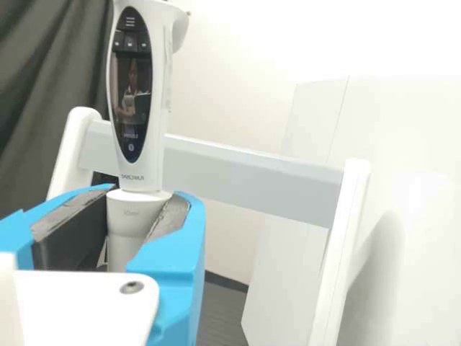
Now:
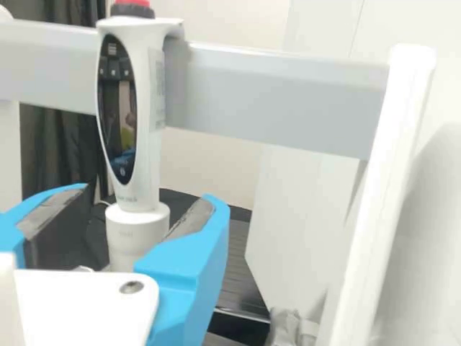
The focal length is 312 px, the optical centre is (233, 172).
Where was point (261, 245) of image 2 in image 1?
[256, 311]
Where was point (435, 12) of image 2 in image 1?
[379, 138]
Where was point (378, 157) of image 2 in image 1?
[336, 228]
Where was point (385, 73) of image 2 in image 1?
[341, 175]
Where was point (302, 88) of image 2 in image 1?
[288, 179]
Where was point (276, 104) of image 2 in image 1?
[272, 188]
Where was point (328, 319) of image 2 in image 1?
out of view
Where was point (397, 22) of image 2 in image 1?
[358, 141]
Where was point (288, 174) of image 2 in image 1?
[283, 244]
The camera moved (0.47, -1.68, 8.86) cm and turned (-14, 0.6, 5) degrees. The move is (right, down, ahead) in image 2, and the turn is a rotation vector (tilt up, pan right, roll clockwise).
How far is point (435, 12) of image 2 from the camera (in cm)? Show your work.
Same point in image 1: (379, 138)
Lens distortion: small
Without the rotation = (379, 138) rotated by (14, -0.6, -5) degrees = (377, 44)
Shift in x = 377 - 435 = -58 px
Pixels from centre = 377 - 233 = 144 px
Depth = (focal length * move right - pixels from centre * move ahead) / shift = (312 * 0.47 - 144 * 8.86) / (-58) = (146.64 - 1275.84) / (-58) = -1129.2 / (-58) = 19.5 cm
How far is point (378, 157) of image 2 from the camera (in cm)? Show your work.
Same point in image 1: (336, 228)
Lens distortion: small
Without the rotation = (336, 228) rotated by (14, -0.6, -5) degrees = (332, 142)
Shift in x = 332 - 378 = -46 px
Pixels from centre = 332 - 233 = 99 px
Depth = (focal length * move right - pixels from centre * move ahead) / shift = (312 * 0.47 - 99 * 8.86) / (-46) = (146.64 - 877.14) / (-46) = -730.5 / (-46) = 15.9 cm
